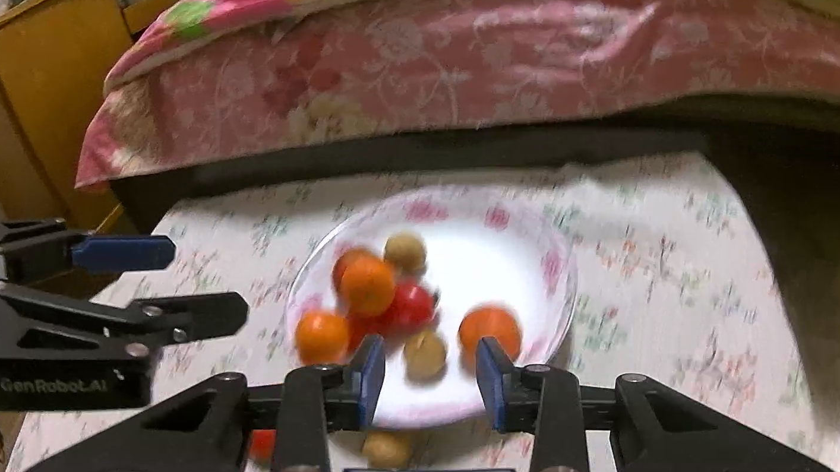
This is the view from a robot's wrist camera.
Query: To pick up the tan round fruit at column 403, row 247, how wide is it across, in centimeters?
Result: Just about 2.8 centimeters.
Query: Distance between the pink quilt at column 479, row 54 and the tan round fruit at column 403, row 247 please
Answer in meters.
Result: Somewhere around 0.159 meters.
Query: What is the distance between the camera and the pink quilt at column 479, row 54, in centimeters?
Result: Roughly 31.7 centimeters from the viewpoint.
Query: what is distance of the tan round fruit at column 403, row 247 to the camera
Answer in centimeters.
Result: It's 29.5 centimeters away.
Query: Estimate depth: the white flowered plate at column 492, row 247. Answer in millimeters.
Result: Looks like 302 millimeters.
